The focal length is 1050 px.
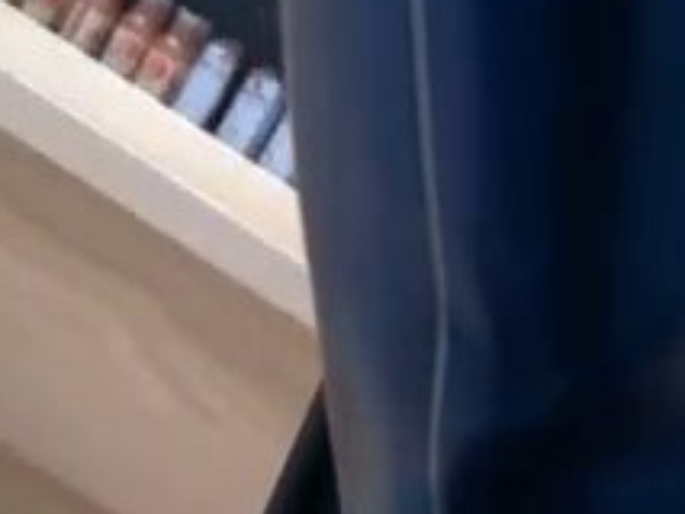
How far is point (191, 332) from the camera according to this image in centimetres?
49.2

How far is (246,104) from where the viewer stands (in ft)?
5.915

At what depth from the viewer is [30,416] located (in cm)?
51.0

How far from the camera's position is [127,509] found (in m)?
0.504

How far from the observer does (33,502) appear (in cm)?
47.9

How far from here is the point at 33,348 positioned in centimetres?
50.8

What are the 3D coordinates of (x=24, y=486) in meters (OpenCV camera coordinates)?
(-0.147, 0.107, 0.488)

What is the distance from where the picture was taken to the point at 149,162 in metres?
0.385

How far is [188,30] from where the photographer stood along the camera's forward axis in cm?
178.5

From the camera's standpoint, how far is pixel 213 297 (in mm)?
488
